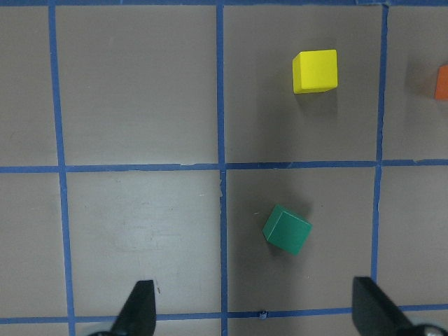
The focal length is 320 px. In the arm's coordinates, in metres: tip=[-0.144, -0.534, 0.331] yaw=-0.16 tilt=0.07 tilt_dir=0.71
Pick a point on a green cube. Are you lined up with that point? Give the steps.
Green cube: pixel (287, 229)
Spot straight below the gripper: (226, 193)
Gap right in the image ≈ 0.083 m
Gap up in the image ≈ -0.047 m
Image right, in the arm's axes = (cos(yaw), sin(yaw)) = (cos(-0.16), sin(-0.16)) = (0.987, -0.159)
Image up, in the arm's axes = (-sin(yaw), cos(yaw)) = (0.159, 0.987)
Move = gap right × image right + gap up × image up = 0.083 × (0.987, -0.159) + (-0.047) × (0.159, 0.987) = (0.074, -0.060) m
Goal = tip + move = (-0.144, -0.534) + (0.074, -0.060) = (-0.070, -0.594) m
Distance to move = √(0.074² + (-0.060)²) = 0.095 m
Lined up (within 0.02 m)? 0.095 ≥ 0.02, so no
